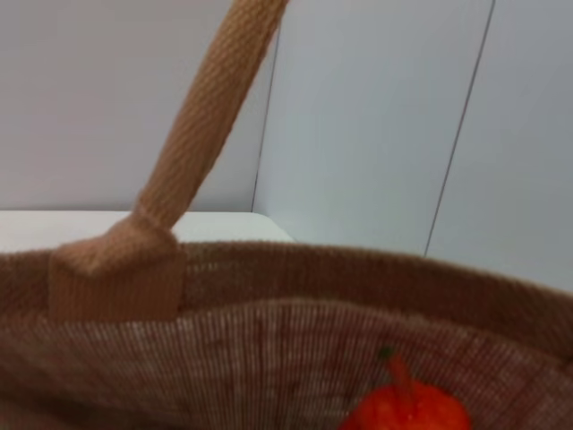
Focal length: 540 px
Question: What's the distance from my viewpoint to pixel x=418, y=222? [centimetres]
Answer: It's 54.7 cm away.

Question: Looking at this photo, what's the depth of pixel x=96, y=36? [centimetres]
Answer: Close to 70.4 cm.

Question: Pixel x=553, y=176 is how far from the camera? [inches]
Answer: Roughly 15.8 in from the viewpoint.

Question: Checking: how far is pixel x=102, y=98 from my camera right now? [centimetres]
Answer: It's about 73.8 cm away.

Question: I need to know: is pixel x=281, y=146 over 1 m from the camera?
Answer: No.

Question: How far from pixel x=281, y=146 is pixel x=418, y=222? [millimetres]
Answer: Around 350 mm.

